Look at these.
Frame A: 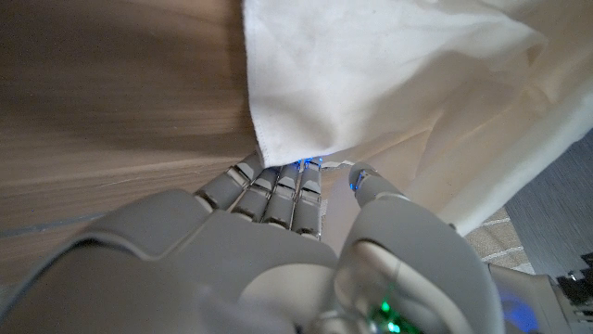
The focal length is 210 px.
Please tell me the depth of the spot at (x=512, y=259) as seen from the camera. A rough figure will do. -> 768 mm
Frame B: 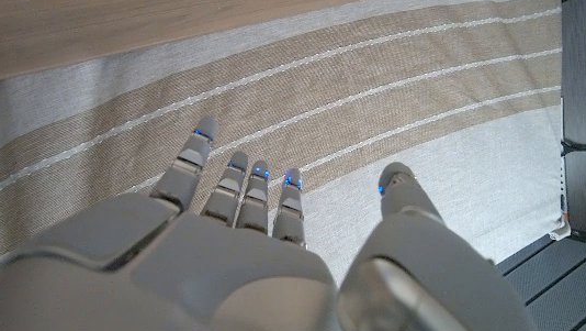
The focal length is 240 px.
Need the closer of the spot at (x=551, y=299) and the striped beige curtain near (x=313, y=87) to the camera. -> The striped beige curtain near (x=313, y=87)
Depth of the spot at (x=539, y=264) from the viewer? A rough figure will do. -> 1623 mm
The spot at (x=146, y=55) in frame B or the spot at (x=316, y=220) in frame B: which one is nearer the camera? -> The spot at (x=146, y=55) in frame B
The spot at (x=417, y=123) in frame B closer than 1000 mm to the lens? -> Yep
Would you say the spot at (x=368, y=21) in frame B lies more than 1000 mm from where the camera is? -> Nope
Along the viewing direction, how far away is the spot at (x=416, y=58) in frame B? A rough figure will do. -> 660 mm
